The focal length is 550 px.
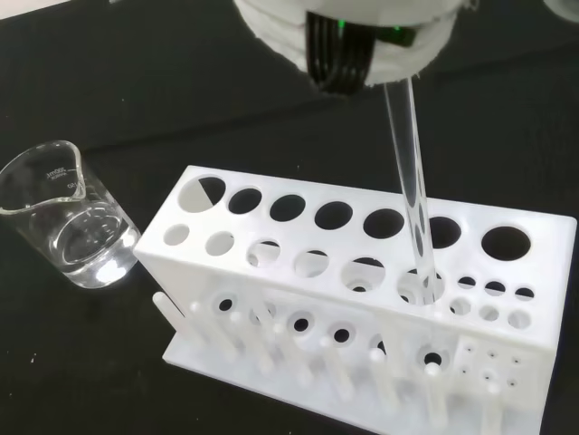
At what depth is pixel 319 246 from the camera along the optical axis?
0.29m

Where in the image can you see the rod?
[408, 172]

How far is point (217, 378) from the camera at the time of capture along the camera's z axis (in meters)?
0.36

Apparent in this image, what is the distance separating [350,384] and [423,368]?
0.04 meters

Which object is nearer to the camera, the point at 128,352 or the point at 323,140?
the point at 128,352

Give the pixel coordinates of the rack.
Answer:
(298, 298)

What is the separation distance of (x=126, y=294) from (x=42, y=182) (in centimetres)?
10.5

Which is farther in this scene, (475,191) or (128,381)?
(475,191)

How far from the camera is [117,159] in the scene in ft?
1.73

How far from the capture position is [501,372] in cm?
30.1

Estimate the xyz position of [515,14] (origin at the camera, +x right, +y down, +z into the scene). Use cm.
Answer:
(20.5, -18.8, 51.4)

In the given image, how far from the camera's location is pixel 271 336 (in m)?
0.34

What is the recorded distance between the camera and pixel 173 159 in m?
0.51

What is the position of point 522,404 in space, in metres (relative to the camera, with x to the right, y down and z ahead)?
(0.121, 0.098, 0.293)

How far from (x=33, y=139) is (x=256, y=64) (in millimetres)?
248

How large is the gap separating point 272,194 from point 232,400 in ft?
0.43

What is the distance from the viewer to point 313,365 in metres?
0.34

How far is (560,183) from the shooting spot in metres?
0.39
